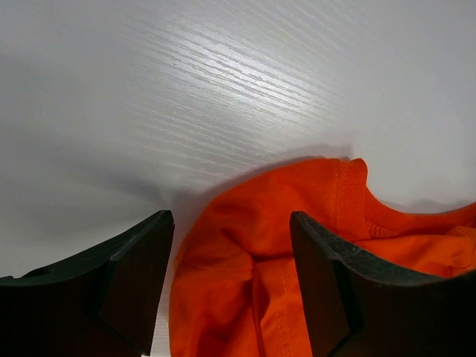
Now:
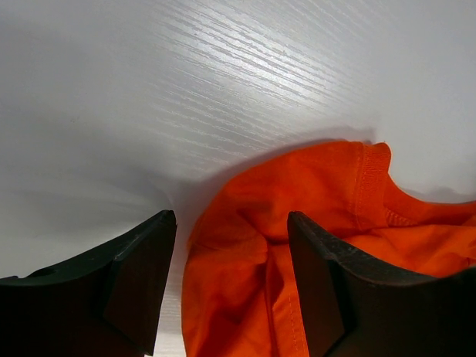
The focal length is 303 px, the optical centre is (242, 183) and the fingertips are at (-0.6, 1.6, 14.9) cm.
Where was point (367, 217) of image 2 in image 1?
[349, 230]
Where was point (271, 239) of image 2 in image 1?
[256, 255]
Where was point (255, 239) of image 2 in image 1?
[240, 257]
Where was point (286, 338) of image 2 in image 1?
[276, 354]
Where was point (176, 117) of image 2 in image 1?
[159, 142]
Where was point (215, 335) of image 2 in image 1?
[204, 355]
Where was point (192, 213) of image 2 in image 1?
[179, 232]
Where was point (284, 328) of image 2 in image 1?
[273, 344]
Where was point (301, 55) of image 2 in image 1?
[276, 79]
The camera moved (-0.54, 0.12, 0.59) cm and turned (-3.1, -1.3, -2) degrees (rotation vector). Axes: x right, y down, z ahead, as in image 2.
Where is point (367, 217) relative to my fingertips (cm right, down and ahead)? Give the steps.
Same point in image 1: (349, 230)
Lens distortion: small
Corrected for the turn = (349, 230) rotated by (3.1, 1.3, 2) degrees = (355, 217)
Parallax in x = 355 - 367 = -12 px
Pixels from centre = 355 - 242 = 113 px
Depth = (focal length * move right - pixels from centre * move ahead) / parallax = (303 * (-0.54) - 113 * 0.59) / (-12) = (-163.62 - 66.67) / (-12) = -230.29 / (-12) = 19.2 cm
Right of the camera = (x - centre x) * depth / focal length = (367 - 242) * 19.2 / 303 = 7.9 cm
Down from the camera = (y - centre y) * depth / focal length = (217 - 183) * 19.2 / 303 = 2.2 cm
From the fingertips = (right, down, depth) - fingertips = (7.9, 2.2, 19.2) - (-0.6, 1.6, 14.9) = (8.5, 0.6, 4.3) cm
Between the fingers? no
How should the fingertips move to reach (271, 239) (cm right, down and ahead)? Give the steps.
Same point in image 1: (256, 255)
Lens distortion: small
Corrected for the turn = (256, 255) rotated by (3.1, 1.3, 2) degrees = (260, 239)
Parallax in x = 260 - 271 = -11 px
Pixels from centre = 260 - 242 = 18 px
Depth = (focal length * move right - pixels from centre * move ahead) / parallax = (303 * (-0.54) - 18 * 0.59) / (-11) = (-163.62 - 10.62) / (-11) = -174.24 / (-11) = 15.8 cm
Right of the camera = (x - centre x) * depth / focal length = (271 - 242) * 15.8 / 303 = 1.5 cm
Down from the camera = (y - centre y) * depth / focal length = (239 - 183) * 15.8 / 303 = 2.9 cm
From the fingertips = (right, down, depth) - fingertips = (1.5, 2.9, 15.8) - (-0.6, 1.6, 14.9) = (2.1, 1.3, 0.9) cm
Between the fingers? maybe
